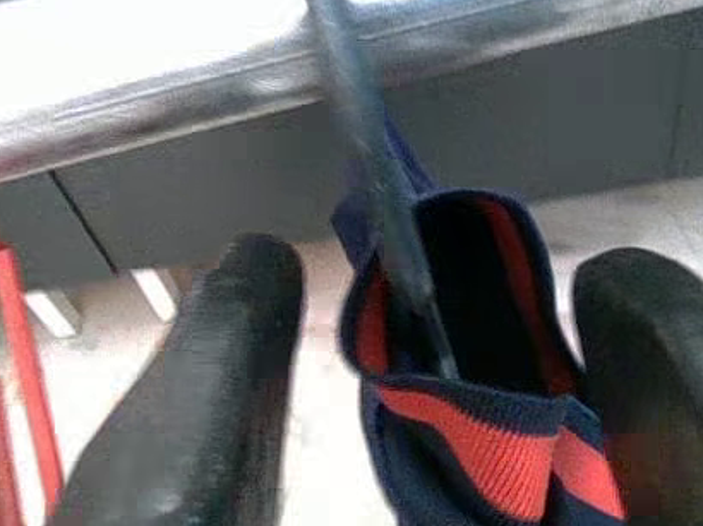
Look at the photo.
[request] how far apart the spot at pixel column 599, row 398 and the spot at pixel column 256, row 309
In cm, please. Round it.
[reply] 4 cm.
[request] how far apart the spot at pixel column 503, row 501 and the spot at pixel column 660, row 304
In cm, please. Round it.
[reply] 4 cm.
[request] how far apart the spot at pixel column 227, row 317 and the spot at pixel column 110, row 221
In cm, please. Round it.
[reply] 88 cm.
[request] Out of the spot at pixel column 227, row 317 and the spot at pixel column 110, row 221, which one is the farther away?
[reply] The spot at pixel column 110, row 221.
[request] Quick one: the spot at pixel column 503, row 501 nearer the lens than the spot at pixel column 210, row 403?
[reply] No.
[request] Give me the range from the camera to the spot at pixel column 256, row 309. In cm, please. Round it.
[reply] 8 cm.
[request] Let me know the depth of the spot at pixel column 599, row 398. In cm, please. Round it.
[reply] 9 cm.
